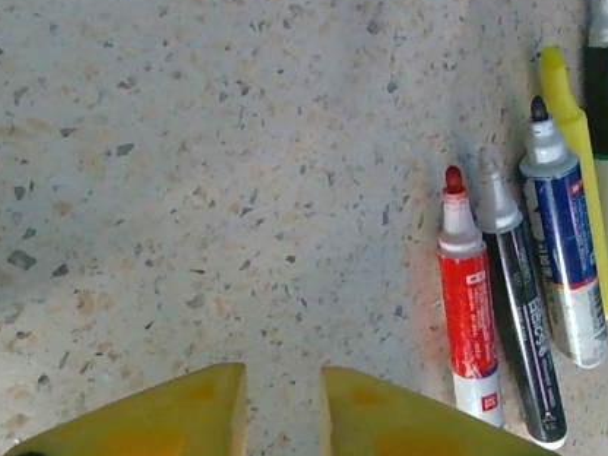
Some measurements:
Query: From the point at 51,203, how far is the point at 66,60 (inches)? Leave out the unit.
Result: 1.1
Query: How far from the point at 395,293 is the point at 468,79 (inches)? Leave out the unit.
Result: 2.7
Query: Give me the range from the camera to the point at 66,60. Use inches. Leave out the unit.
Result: 3.9
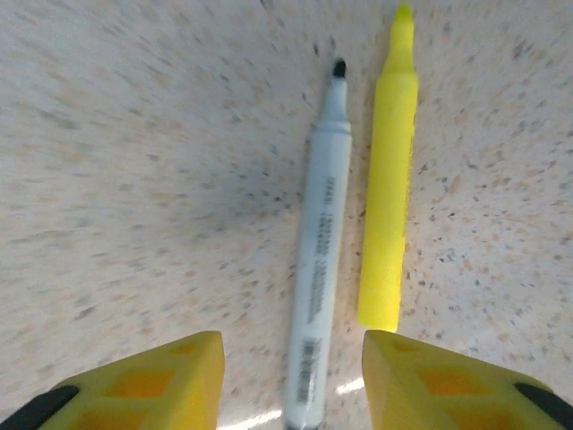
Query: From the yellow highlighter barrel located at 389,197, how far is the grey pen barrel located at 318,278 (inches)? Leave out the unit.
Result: 1.5
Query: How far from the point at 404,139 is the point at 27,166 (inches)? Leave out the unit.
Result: 5.3
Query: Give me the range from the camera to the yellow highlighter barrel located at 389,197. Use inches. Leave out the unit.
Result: 4.7
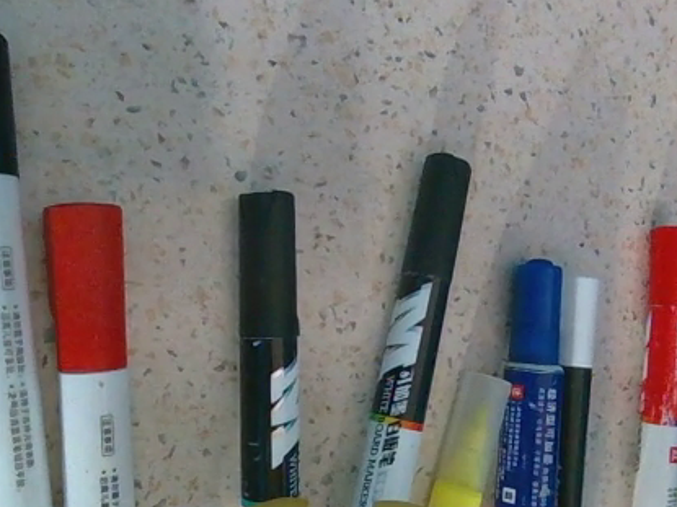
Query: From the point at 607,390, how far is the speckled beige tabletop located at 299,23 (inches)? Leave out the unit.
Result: 6.7
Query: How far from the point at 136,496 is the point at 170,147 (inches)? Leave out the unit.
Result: 3.5
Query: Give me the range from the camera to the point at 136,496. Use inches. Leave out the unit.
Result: 6.1
